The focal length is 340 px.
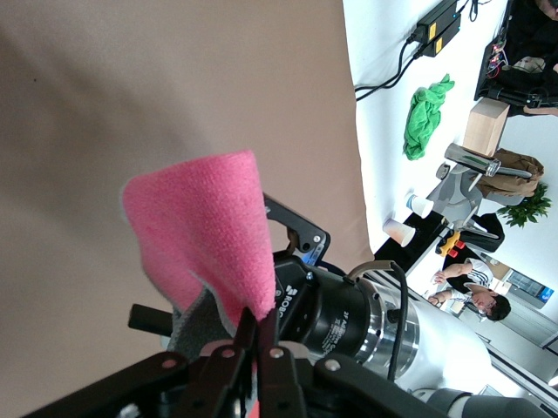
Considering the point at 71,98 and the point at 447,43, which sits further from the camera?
the point at 447,43

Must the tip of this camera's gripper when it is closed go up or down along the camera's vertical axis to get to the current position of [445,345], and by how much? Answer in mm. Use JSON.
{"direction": "down", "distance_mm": 52}

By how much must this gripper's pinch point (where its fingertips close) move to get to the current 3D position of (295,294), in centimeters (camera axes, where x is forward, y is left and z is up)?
(6.9, -2.0, 0.6)

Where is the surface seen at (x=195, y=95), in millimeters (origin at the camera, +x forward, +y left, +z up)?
(450, 115, 157)

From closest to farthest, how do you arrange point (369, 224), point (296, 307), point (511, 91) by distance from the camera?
point (296, 307) → point (369, 224) → point (511, 91)

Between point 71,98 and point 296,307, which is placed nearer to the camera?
point 296,307

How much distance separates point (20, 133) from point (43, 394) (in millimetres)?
407

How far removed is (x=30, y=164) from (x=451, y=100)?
1.068 metres

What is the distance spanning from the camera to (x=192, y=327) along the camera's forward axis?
0.586 ft

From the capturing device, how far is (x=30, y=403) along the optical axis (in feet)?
1.652

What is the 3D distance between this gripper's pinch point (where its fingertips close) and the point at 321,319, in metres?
0.070

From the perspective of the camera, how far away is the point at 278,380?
0.315 feet

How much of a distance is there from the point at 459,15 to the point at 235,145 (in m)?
0.643

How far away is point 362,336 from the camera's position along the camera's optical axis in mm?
235

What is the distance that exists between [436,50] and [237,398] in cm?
87.9

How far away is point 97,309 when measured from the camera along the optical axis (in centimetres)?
50.6

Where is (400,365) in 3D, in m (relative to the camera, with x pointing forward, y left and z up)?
(0.258, -0.092, -0.118)

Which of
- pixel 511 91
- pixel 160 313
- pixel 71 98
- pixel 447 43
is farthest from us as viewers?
pixel 511 91

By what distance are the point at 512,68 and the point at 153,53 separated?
4.052ft

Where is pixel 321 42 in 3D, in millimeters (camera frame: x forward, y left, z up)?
(556, -65, 282)

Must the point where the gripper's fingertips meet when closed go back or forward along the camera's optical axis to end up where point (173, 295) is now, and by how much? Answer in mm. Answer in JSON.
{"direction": "forward", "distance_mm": 20}

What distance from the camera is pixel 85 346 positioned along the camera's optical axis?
0.523 m

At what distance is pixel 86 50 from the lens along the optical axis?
0.345m

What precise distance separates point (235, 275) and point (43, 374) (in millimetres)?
520

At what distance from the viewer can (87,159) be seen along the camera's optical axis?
39.7 centimetres

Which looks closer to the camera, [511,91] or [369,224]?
[369,224]

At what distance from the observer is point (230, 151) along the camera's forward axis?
53.7cm
